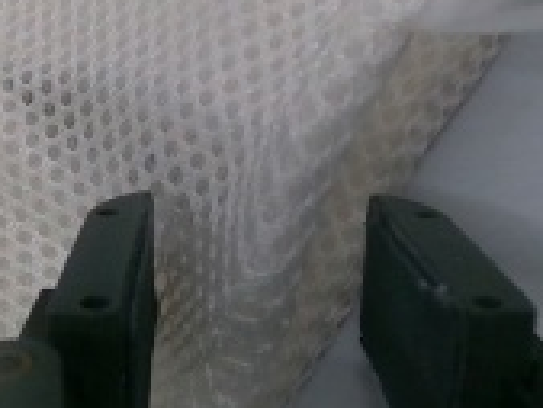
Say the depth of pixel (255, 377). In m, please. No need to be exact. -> 0.10
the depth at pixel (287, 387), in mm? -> 99
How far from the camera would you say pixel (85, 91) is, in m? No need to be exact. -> 0.13
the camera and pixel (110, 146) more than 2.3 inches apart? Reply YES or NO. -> YES
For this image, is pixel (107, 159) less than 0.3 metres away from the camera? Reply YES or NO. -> YES
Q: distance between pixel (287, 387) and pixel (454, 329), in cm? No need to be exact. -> 3
